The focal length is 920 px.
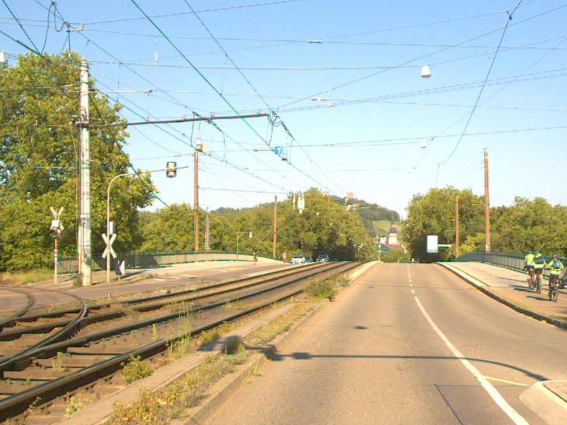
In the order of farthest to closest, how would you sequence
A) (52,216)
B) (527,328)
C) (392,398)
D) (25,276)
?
(25,276) → (52,216) → (527,328) → (392,398)

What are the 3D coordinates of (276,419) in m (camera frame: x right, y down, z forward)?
(-0.07, 1.95, 9.00)

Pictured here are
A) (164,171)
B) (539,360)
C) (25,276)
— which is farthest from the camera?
(25,276)

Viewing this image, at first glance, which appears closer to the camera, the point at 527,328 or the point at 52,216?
the point at 527,328

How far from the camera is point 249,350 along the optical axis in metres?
14.7

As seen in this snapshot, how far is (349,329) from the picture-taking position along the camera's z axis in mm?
21138

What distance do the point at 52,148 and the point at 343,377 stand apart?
51.3m

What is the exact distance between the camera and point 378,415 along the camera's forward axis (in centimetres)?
931

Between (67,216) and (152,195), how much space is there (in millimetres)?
10333

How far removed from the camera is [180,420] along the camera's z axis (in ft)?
26.7

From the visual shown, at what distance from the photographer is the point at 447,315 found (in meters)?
26.4

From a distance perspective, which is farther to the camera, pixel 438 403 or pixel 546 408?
pixel 438 403

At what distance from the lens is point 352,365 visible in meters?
13.8

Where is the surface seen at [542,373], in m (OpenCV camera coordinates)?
(3.67, 2.18, 12.65)

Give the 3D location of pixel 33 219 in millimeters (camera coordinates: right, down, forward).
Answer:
(-15840, 451, 60468)

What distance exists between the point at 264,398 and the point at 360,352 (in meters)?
5.45

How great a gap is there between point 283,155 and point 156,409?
31.6 meters

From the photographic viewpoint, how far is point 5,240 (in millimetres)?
63754

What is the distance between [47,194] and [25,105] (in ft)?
21.5

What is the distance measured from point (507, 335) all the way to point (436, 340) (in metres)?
2.27

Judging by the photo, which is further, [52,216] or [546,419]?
[52,216]

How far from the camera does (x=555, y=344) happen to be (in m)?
17.1

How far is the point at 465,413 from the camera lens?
9246 mm
